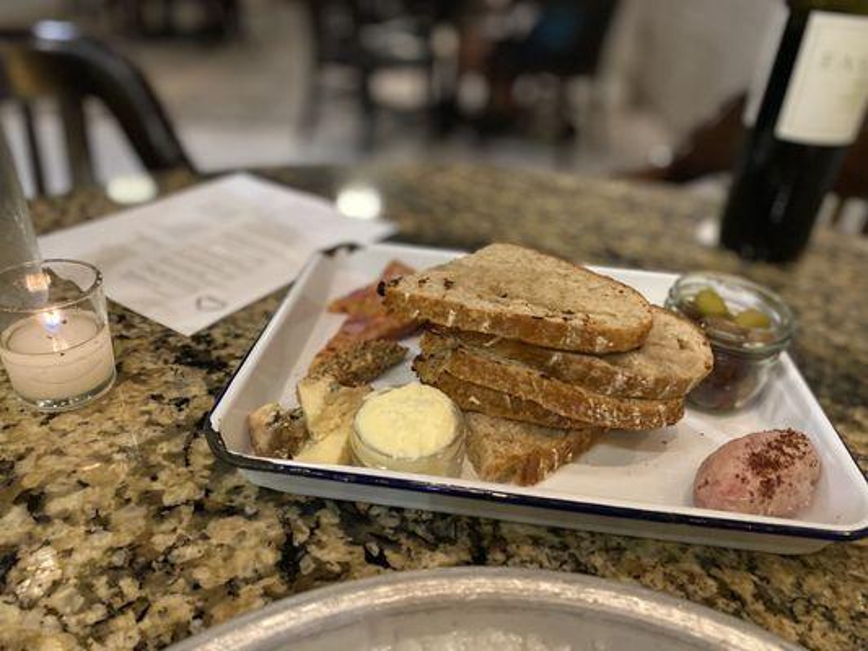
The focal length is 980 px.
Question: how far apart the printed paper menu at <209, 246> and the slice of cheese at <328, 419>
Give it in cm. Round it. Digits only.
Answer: 22

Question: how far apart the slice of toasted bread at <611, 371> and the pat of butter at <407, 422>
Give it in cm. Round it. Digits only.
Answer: 9

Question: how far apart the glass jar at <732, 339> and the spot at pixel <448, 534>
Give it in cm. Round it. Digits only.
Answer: 18

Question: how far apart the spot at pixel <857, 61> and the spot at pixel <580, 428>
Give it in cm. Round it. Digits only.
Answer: 29

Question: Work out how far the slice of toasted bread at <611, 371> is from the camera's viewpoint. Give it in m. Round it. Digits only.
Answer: 0.44

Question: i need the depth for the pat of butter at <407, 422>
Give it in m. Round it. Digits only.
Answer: 0.42

